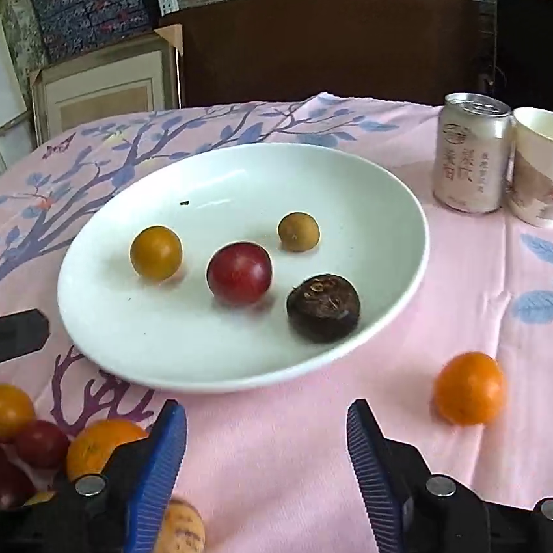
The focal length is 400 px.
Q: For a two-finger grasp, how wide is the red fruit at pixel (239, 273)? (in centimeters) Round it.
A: My estimate is 4 cm.
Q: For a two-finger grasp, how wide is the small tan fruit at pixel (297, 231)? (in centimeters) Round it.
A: My estimate is 3 cm.
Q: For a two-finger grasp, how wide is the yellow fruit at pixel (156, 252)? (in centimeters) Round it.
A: My estimate is 4 cm.
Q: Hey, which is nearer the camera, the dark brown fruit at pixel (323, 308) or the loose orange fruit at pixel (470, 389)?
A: The loose orange fruit is closer to the camera.
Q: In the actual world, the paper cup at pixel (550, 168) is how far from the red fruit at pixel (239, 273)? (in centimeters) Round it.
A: Around 24 cm.
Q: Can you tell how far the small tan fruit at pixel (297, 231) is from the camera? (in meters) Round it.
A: Depth: 0.27 m.
